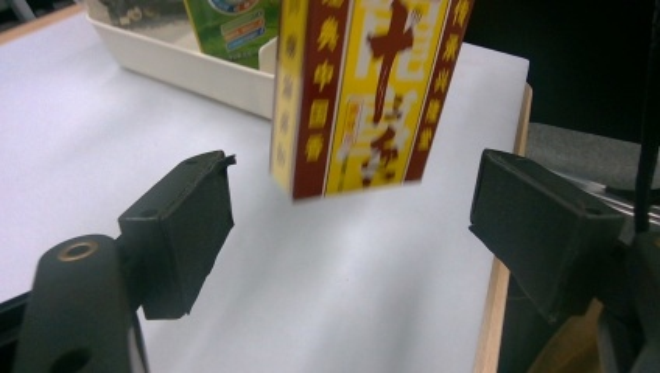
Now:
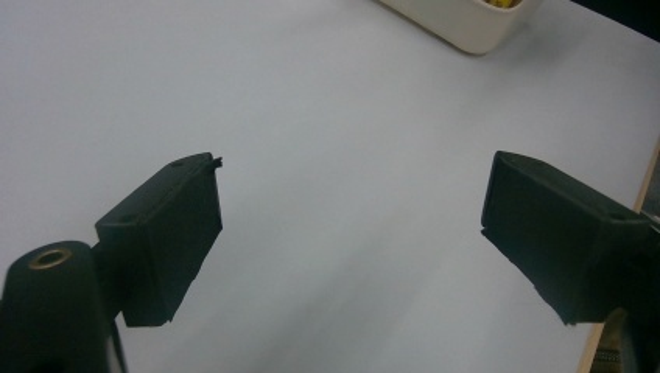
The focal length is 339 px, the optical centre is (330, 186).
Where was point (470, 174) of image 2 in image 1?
[282, 301]
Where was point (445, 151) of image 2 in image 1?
[250, 276]
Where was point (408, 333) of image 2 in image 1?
out of view
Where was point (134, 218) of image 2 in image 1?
on the gripper
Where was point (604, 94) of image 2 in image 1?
[448, 127]
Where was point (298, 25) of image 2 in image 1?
[75, 150]
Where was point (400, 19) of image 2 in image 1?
[210, 103]
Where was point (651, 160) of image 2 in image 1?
hidden
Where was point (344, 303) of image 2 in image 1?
out of view
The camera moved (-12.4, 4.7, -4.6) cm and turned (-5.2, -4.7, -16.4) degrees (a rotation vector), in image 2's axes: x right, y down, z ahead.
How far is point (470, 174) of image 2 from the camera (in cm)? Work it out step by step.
Same point in image 1: (282, 301)
Lens distortion: small
Without the rotation = (282, 301) rotated by (5.2, 4.7, 16.4) degrees = (285, 253)
Shift in x = 285 − 470 = -185 px
Pixels from centre = 285 − 330 = -45 px
Depth = (focal length × move right − pixels from centre × move ahead) ÷ shift = (339 × (-12.4) − (-45) × (-4.6)) ÷ (-185) = (-4203.6 − 207) ÷ (-185) = -4410.6 ÷ (-185) = 23.8 cm
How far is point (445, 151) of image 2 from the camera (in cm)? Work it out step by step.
Same point in image 1: (250, 276)
Lens distortion: small
Without the rotation = (250, 276) rotated by (5.2, 4.7, 16.4) degrees = (263, 222)
Shift in x = 263 − 445 = -182 px
Pixels from centre = 263 − 330 = -67 px
Depth = (focal length × move right − pixels from centre × move ahead) ÷ shift = (339 × (-12.4) − (-67) × (-4.6)) ÷ (-182) = (-4203.6 − 308.2) ÷ (-182) = -4511.8 ÷ (-182) = 24.8 cm
